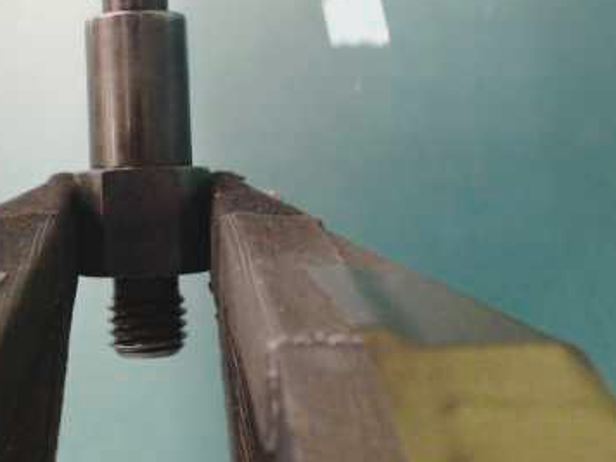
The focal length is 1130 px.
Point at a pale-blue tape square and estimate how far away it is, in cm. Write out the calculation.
Pixel: (355, 12)
Opposite edges: (323, 26), (384, 11)
Size in the image = sqrt((384 - 323)^2 + (26 - 11)^2) = 63 px
Real size: about 1.2 cm
Depth = focal length * real size / size in the image = 1130 * 1.2 / 63 = 21.5 cm
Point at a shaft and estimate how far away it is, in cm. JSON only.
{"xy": [139, 116], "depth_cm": 15.6}
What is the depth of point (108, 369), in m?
0.212
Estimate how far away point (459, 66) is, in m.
0.219
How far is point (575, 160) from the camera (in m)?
0.207
